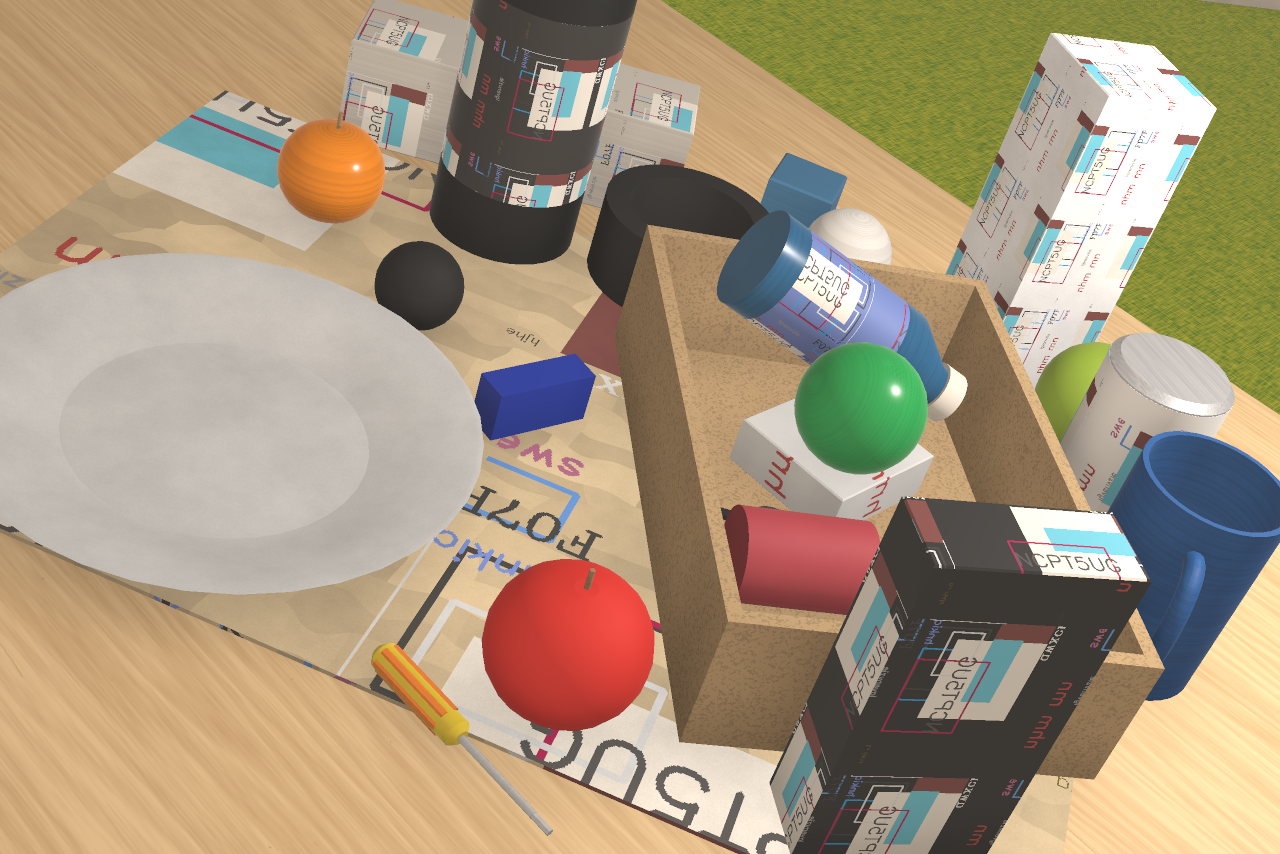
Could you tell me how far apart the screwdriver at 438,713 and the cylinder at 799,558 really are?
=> 7.4 inches
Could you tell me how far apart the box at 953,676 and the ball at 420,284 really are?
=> 14.9 inches
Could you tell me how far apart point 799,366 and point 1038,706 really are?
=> 14.0 inches
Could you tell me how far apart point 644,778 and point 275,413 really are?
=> 10.4 inches
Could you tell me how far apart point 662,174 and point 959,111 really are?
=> 90.0 inches
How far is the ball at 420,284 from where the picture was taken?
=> 34.7 inches
